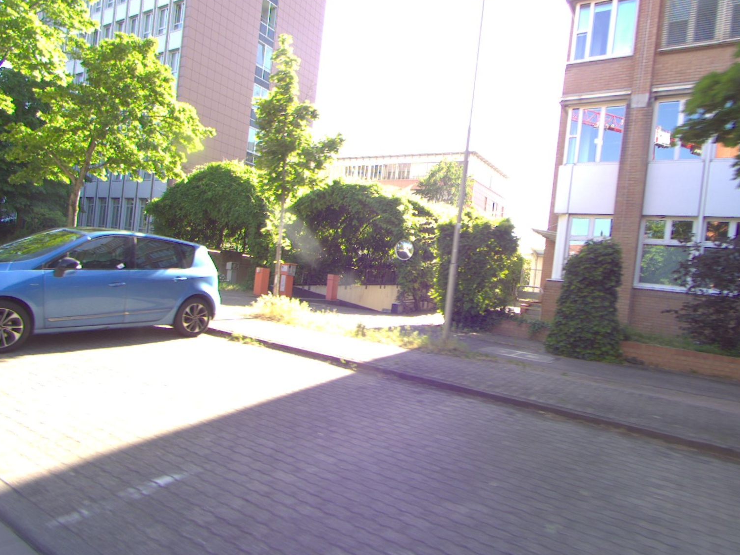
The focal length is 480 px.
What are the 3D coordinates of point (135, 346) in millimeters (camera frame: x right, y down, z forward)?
(-3486, 998, 7445)

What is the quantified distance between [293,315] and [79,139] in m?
13.0

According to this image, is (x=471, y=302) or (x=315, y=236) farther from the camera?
(x=315, y=236)

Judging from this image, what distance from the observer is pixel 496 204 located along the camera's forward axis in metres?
57.3

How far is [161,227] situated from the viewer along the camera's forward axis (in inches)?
1110

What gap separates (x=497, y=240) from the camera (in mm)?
13489

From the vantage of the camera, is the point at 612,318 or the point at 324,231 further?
the point at 324,231

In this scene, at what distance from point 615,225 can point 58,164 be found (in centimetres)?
1836

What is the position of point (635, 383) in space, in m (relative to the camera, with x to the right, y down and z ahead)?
(4.36, 1.67, 7.61)

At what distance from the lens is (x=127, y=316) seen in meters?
7.43

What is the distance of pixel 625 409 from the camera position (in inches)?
217

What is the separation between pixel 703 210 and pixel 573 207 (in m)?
3.70

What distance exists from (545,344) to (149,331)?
929 centimetres

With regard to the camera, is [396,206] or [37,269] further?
[396,206]

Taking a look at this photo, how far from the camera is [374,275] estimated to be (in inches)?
1181

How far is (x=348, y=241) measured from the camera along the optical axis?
87.6 ft

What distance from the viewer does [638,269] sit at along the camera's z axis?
47.9 ft

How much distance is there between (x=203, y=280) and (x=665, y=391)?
771 centimetres

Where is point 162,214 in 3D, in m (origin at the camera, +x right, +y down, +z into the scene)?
(-11.46, -3.38, 27.88)

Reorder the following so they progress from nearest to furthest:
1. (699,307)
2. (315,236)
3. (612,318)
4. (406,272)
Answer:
(612,318) → (699,307) → (406,272) → (315,236)

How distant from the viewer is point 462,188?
900 cm

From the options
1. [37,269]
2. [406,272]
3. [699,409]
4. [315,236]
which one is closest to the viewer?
[699,409]

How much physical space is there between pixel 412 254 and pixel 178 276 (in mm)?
11986
